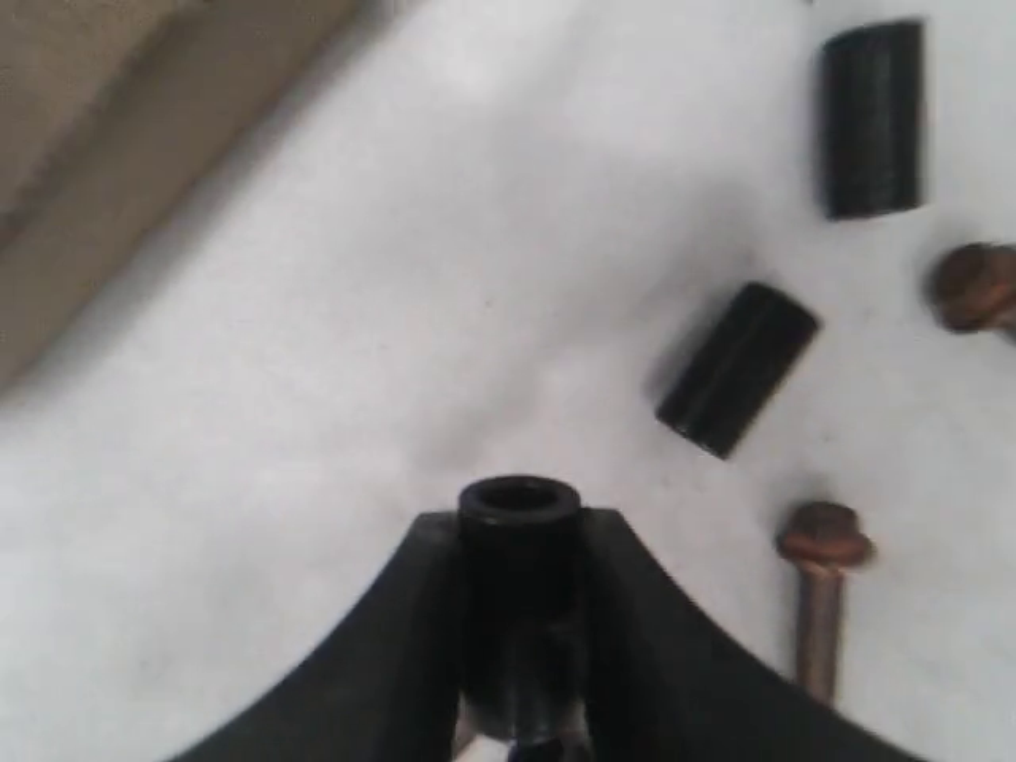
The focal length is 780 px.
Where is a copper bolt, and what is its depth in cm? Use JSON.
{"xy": [823, 543], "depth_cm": 20.0}
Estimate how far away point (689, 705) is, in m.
0.068
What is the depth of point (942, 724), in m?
0.225
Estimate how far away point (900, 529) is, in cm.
21.8
